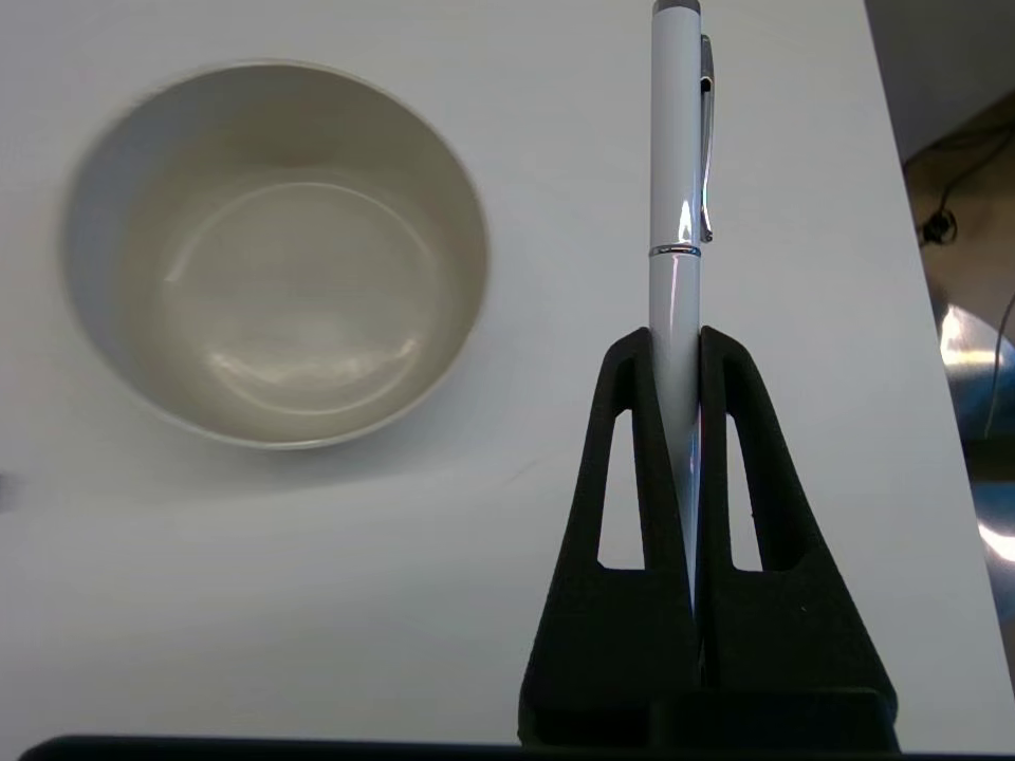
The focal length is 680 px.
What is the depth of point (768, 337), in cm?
30.6
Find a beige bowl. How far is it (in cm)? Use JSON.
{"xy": [277, 255], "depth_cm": 23.9}
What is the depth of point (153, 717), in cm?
20.5
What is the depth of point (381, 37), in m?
0.277
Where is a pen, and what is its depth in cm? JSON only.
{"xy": [676, 160], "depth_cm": 13.1}
